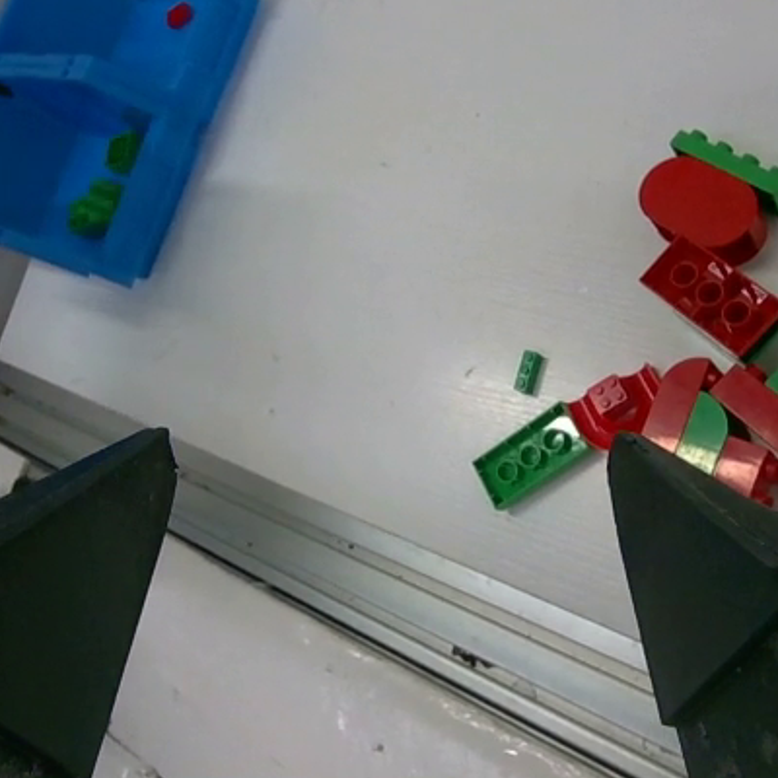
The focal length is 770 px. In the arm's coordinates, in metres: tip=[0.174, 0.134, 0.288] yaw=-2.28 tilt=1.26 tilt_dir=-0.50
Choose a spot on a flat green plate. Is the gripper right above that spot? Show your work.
Flat green plate: pixel (533, 454)
Where the gripper would land: (722, 546)
Offset right in the picture: about -0.092 m
Offset up in the picture: about 0.054 m
Picture right, in the arm's axes = (cos(yaw), sin(yaw)) = (cos(-2.28), sin(-2.28)) = (-0.651, -0.759)
Picture up, in the arm's axes = (-sin(yaw), cos(yaw)) = (0.759, -0.651)
Move = offset right * picture right + offset up * picture up = -0.092 * (-0.651, -0.759) + 0.054 * (0.759, -0.651) = (0.101, 0.035) m
New position = tip + move = (0.174, 0.134) + (0.101, 0.035) = (0.275, 0.169) m
Distance to move = sqrt(0.101^2 + 0.035^2) = 0.107 m
Lined up (within 0.02 m)? 0.107 >= 0.02, so no
